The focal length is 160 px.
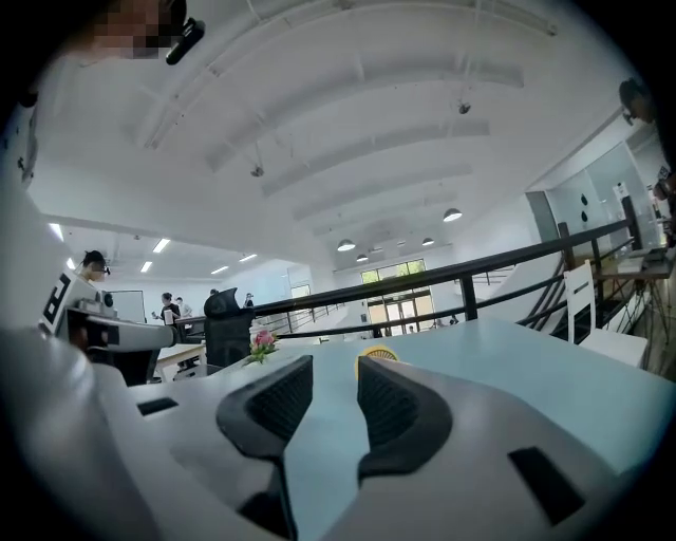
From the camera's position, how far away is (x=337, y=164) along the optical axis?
2887mm

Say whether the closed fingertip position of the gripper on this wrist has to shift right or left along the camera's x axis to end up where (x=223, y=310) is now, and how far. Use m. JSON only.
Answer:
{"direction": "left", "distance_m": 0.728}

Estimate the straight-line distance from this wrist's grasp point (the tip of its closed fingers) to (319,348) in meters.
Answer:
0.71

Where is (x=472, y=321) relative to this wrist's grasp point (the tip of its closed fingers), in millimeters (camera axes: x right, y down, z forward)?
(618, 157, 474)

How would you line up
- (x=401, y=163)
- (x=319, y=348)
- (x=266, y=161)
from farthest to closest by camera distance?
(x=401, y=163) → (x=266, y=161) → (x=319, y=348)

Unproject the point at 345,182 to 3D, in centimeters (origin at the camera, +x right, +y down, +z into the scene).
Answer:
(20.6, -233.5, 365.3)

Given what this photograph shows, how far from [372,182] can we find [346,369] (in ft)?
14.56

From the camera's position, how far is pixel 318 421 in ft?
0.85

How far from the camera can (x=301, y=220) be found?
4.76 meters

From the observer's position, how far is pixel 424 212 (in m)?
4.94

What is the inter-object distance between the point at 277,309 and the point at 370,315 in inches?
269.68

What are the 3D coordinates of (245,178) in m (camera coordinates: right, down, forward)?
(-1.853, -1.963, 2.656)

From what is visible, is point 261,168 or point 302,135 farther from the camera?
point 302,135

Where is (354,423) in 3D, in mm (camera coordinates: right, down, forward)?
(32, 285, 241)

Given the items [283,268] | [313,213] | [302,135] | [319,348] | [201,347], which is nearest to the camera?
[319,348]

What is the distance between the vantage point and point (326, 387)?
39.0 cm

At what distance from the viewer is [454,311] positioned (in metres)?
0.70

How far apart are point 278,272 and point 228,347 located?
5110 mm

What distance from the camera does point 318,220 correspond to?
4.96 meters

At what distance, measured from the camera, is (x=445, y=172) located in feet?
11.26

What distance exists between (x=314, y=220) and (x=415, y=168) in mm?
3294

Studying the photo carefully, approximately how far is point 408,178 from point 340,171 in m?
1.93

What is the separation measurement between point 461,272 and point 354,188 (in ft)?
13.26

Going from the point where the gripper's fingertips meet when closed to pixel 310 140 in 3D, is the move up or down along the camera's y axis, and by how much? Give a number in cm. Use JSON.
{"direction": "up", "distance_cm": 244.5}

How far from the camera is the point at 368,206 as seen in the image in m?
4.69

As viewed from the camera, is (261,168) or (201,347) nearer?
(201,347)

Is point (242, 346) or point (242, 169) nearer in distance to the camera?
point (242, 346)
